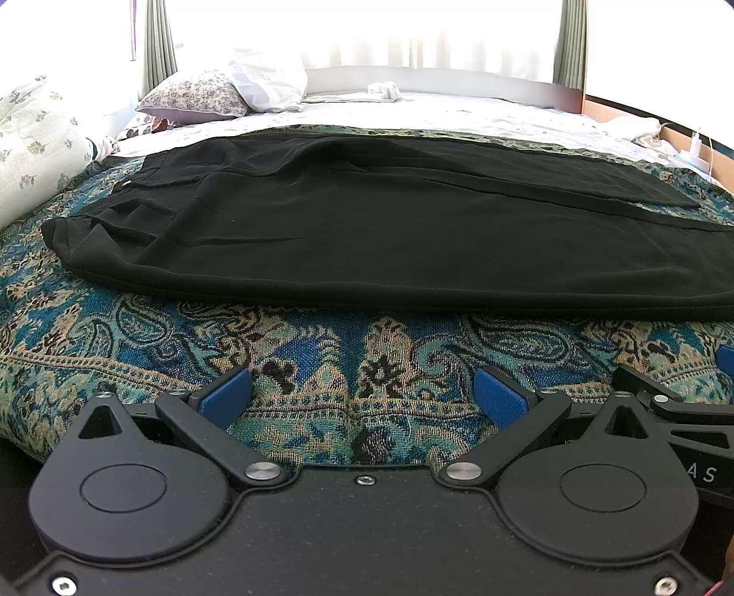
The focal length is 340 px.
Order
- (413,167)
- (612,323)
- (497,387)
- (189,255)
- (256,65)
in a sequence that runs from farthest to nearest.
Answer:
(256,65) → (413,167) → (189,255) → (612,323) → (497,387)

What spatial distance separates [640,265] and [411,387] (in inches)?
9.30

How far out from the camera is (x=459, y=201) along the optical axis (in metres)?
0.30

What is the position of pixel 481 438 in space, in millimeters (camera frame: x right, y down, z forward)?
(45, 58, 121)

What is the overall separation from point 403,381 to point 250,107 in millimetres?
1189

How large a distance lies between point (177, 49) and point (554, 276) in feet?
6.67

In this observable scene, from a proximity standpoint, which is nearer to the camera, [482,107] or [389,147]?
[389,147]

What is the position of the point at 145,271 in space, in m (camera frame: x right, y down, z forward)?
(-0.145, -0.012, 0.191)

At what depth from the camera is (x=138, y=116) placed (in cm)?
114.9

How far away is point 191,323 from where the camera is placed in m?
0.18

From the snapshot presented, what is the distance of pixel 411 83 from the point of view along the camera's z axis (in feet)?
4.91

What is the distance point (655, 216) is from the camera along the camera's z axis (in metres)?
0.31

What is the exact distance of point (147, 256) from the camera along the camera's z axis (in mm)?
221

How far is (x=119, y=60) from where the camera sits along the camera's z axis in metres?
1.09

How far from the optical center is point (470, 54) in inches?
55.00

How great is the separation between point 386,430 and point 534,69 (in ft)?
6.53

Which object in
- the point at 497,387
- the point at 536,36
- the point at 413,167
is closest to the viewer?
the point at 497,387

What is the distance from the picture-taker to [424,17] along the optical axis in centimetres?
128.8

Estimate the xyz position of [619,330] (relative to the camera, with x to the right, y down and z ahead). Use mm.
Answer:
(155, 25, 167)

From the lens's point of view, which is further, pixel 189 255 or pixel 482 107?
pixel 482 107

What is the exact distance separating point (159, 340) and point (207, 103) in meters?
1.10

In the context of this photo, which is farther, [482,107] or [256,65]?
[482,107]

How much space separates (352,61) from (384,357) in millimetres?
1734
